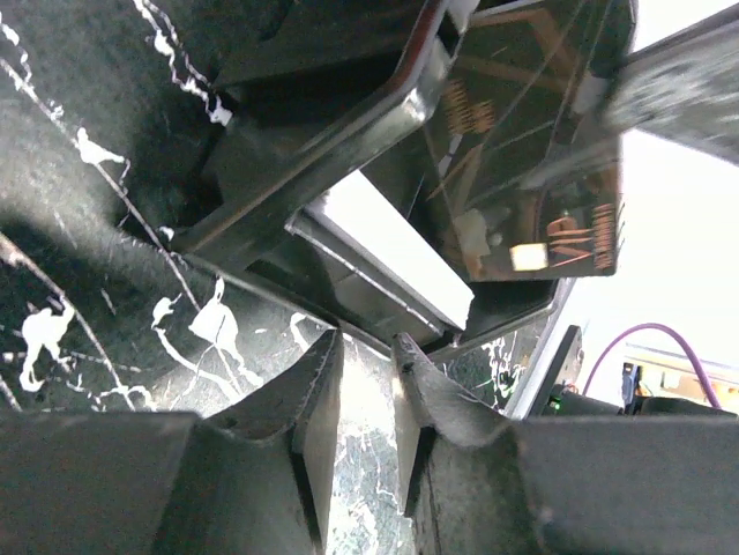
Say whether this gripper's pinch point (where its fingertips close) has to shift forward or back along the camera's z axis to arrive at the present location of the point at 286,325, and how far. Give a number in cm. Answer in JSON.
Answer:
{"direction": "forward", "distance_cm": 2.4}

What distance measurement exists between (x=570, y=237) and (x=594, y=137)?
0.102 feet

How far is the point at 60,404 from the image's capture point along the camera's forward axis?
11.7 cm

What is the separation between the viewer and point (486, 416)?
0.079 meters

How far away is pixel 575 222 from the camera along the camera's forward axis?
0.130 m

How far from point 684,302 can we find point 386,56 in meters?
0.683

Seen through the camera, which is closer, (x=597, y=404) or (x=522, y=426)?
(x=522, y=426)

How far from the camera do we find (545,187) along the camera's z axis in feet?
0.427

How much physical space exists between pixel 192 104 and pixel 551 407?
1.319 feet

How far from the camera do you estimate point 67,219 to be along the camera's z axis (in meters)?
0.111

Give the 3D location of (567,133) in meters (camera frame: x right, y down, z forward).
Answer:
(0.052, -0.039, 0.118)

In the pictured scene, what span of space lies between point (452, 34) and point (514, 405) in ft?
1.171

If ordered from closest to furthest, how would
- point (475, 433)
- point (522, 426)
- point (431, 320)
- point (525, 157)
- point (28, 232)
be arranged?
point (522, 426), point (475, 433), point (28, 232), point (525, 157), point (431, 320)

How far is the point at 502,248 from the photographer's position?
0.151 meters

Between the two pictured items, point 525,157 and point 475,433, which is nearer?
point 475,433

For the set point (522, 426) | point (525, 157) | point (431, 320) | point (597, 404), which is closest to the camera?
point (522, 426)

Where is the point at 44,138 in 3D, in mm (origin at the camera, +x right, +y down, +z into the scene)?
(-77, -34, 105)

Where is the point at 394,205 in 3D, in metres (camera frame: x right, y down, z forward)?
(0.010, -0.034, 0.203)

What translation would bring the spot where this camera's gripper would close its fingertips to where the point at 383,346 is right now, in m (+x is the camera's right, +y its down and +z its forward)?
(0.007, 0.005, 0.018)

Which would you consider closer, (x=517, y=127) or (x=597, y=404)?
(x=517, y=127)

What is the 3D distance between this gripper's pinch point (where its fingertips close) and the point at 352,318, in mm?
8

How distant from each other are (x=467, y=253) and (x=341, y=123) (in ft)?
0.286

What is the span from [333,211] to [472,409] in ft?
0.175

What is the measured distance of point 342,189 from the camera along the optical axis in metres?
0.105

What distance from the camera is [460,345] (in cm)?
17.8

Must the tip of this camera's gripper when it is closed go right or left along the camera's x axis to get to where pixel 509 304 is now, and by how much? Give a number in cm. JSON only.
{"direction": "right", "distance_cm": 5.7}

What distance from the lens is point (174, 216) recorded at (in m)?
0.132
